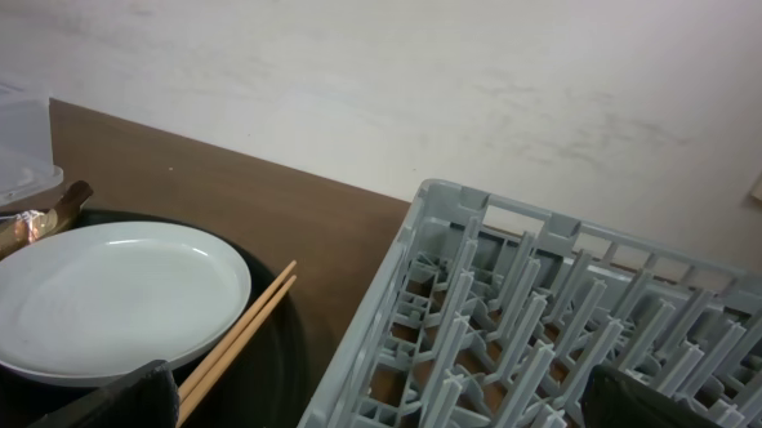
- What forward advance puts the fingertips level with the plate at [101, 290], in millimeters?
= 213
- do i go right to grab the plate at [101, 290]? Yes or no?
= No
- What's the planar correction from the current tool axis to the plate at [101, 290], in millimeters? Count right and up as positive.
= [-223, -113]
